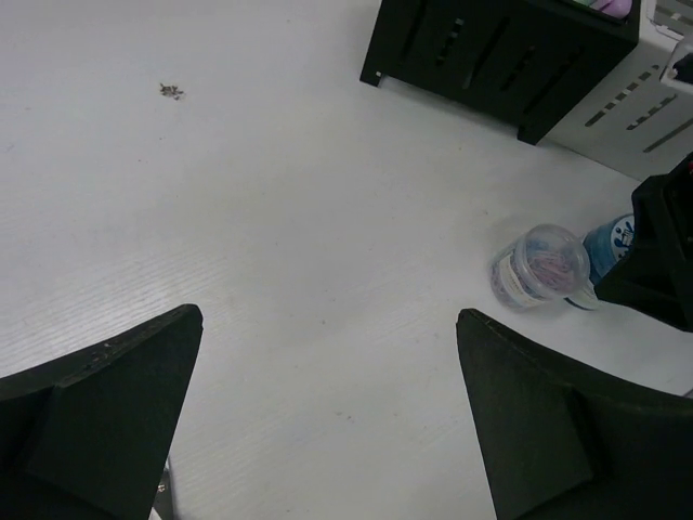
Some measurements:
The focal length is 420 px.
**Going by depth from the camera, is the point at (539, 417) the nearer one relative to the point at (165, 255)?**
Yes

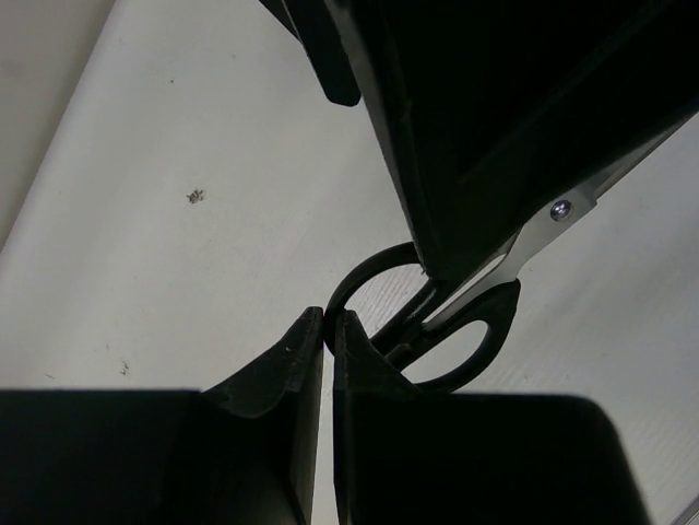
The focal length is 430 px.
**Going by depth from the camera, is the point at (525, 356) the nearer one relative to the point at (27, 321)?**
Yes

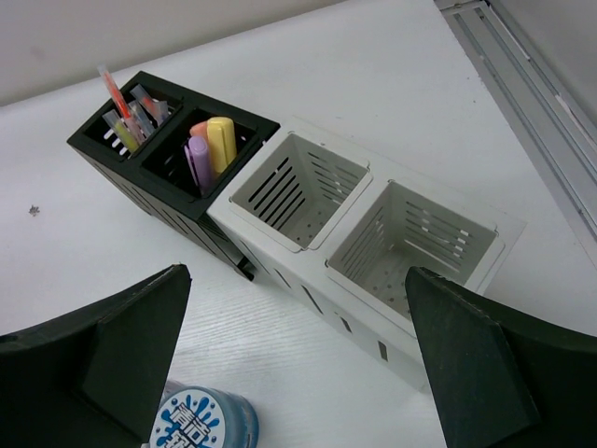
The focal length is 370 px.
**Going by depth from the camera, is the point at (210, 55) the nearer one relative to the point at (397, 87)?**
No

